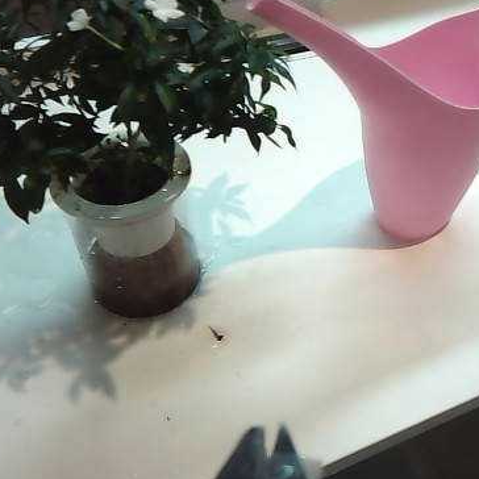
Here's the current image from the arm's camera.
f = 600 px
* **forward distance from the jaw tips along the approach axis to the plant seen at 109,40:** 29.0 centimetres
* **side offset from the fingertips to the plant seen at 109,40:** left by 12.1 centimetres
